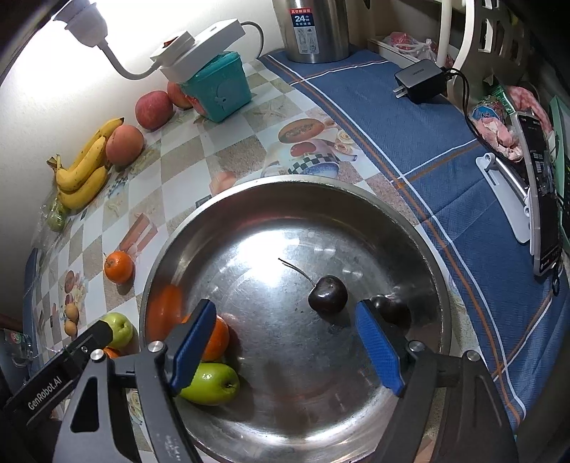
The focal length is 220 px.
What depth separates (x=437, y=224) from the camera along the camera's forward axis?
16.0cm

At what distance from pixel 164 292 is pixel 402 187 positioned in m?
0.236

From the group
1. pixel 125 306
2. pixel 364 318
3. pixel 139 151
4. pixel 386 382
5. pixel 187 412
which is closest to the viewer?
pixel 386 382

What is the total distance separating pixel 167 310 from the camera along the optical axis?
167 millimetres

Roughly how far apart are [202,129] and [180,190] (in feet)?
0.360

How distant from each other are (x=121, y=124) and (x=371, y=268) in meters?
0.464

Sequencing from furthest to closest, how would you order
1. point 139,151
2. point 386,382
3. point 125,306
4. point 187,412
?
1. point 139,151
2. point 125,306
3. point 187,412
4. point 386,382

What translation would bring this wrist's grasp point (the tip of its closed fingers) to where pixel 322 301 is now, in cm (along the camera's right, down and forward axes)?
(2.5, 0.1, 1.3)

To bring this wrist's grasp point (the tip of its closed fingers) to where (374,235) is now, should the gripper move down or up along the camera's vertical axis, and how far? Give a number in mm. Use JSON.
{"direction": "up", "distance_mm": 44}

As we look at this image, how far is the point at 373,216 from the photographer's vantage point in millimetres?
148

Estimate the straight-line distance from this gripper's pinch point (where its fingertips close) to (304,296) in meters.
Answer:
0.040

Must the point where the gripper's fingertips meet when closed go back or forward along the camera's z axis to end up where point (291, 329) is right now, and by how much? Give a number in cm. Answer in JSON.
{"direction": "forward", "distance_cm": 3.0}

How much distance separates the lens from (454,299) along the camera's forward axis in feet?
0.445

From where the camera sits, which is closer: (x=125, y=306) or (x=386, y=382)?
(x=386, y=382)

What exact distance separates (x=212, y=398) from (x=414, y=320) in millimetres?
157

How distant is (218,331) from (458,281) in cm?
19.8

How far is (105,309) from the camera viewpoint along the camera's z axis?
20.5cm

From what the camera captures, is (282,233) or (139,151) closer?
(282,233)

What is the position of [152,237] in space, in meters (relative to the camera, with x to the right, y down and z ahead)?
(-0.151, -0.009, 0.219)

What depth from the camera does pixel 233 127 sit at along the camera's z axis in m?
0.253

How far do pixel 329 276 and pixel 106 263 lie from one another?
0.762ft

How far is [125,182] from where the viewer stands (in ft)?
0.896

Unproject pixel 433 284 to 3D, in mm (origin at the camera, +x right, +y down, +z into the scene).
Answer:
(99, 26, 118)

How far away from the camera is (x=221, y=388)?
0.125 m

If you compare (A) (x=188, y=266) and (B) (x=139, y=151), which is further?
(B) (x=139, y=151)

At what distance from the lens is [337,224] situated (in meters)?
0.172

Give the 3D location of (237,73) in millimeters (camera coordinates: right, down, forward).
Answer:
(-61, -226, 218)
